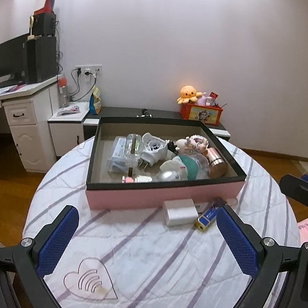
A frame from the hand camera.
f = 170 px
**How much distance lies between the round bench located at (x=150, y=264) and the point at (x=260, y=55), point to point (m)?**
1.833 m

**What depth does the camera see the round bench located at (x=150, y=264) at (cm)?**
18.4 cm

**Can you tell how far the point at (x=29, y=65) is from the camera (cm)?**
83.8 cm

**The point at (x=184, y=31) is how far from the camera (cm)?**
109.7 cm

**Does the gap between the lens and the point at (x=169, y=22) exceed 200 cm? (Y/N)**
N

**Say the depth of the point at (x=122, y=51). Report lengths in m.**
1.175 m

